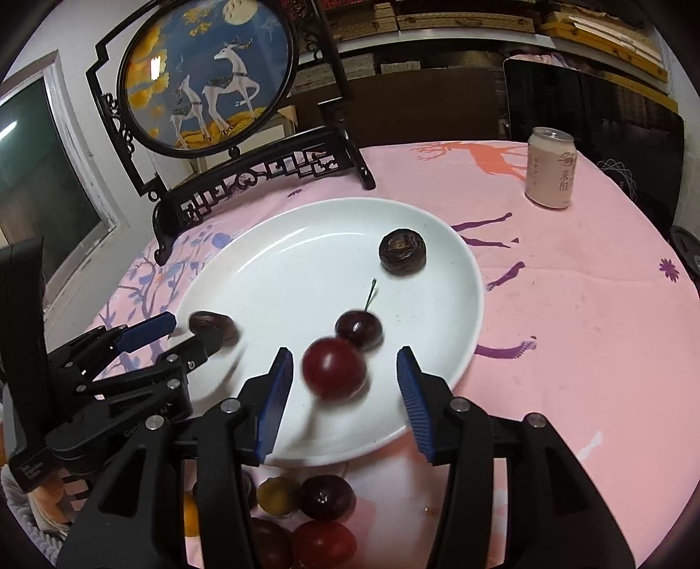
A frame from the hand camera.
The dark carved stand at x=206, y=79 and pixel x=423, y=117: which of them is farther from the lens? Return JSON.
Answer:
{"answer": "pixel x=423, y=117"}
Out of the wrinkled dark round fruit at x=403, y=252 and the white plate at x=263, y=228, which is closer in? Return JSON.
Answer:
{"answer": "wrinkled dark round fruit"}
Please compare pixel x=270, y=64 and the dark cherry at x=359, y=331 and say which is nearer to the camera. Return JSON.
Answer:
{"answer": "dark cherry at x=359, y=331"}
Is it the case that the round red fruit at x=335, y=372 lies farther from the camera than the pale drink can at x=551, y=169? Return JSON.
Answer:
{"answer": false}
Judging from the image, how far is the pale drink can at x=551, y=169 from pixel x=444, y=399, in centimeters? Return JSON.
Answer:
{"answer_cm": 29}
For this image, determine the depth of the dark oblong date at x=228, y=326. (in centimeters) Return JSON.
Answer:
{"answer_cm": 21}
